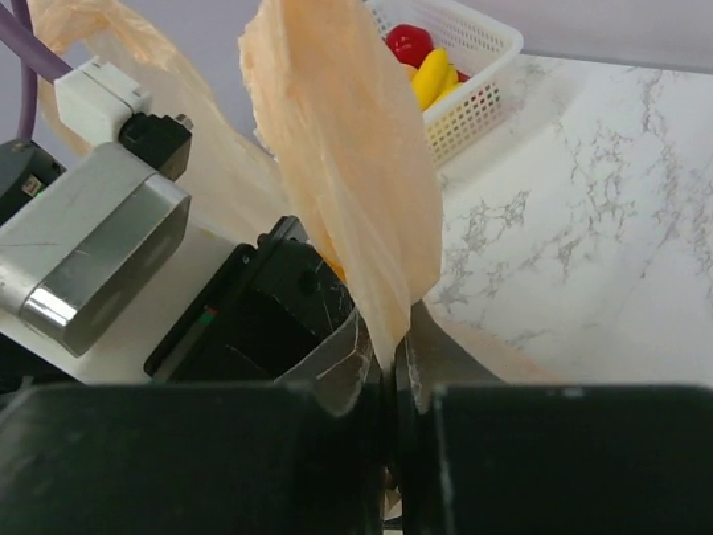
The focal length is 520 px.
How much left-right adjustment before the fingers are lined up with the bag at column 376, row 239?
left 0.1 inches
